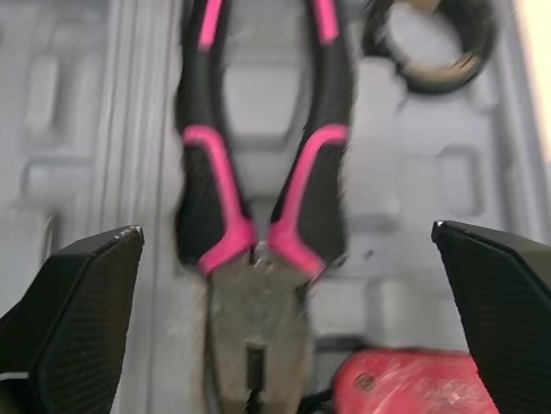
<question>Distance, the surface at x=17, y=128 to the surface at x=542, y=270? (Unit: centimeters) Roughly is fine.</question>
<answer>~15 centimeters</answer>
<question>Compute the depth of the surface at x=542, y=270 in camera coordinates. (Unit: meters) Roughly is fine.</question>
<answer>~0.07 meters</answer>
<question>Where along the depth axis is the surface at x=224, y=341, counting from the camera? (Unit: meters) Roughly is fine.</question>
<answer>~0.12 meters</answer>
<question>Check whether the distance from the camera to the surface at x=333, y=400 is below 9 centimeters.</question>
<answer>no</answer>
